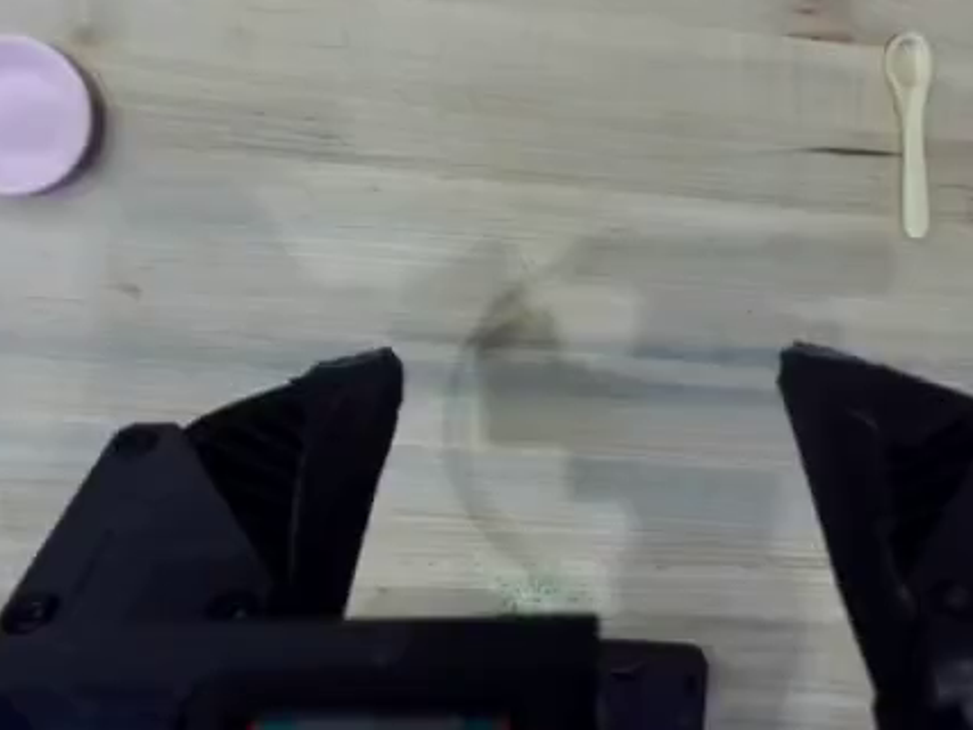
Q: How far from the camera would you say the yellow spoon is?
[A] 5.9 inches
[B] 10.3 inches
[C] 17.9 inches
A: [C]
